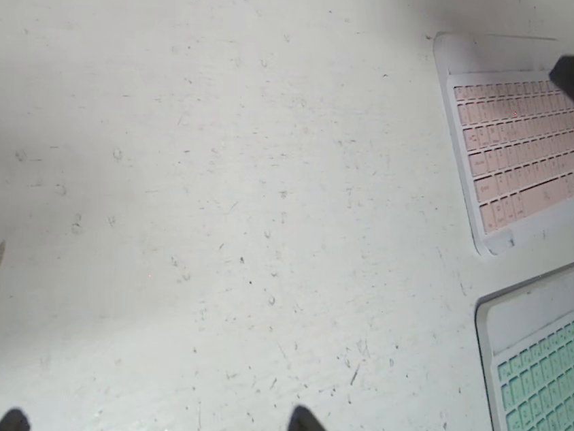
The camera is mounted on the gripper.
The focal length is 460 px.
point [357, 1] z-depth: 0.30 m
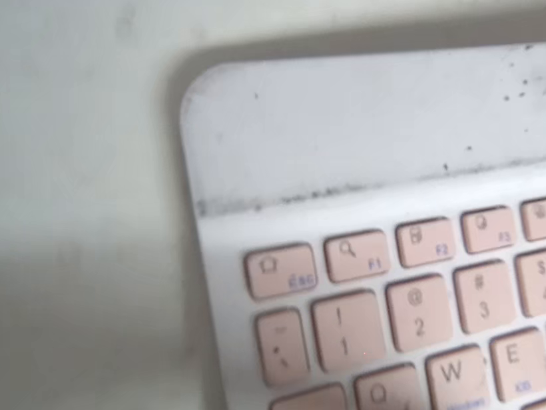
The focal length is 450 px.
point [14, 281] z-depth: 0.09 m
